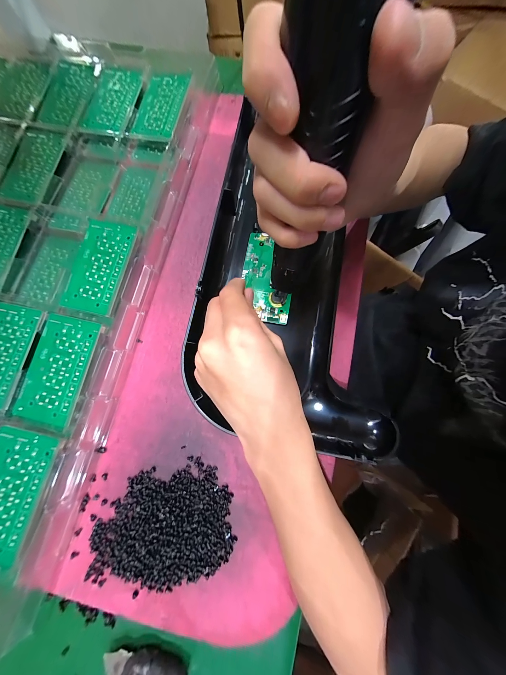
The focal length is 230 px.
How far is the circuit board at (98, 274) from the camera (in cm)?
25.8
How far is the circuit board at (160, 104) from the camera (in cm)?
30.7
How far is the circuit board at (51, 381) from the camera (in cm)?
23.5
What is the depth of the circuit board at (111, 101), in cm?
31.2
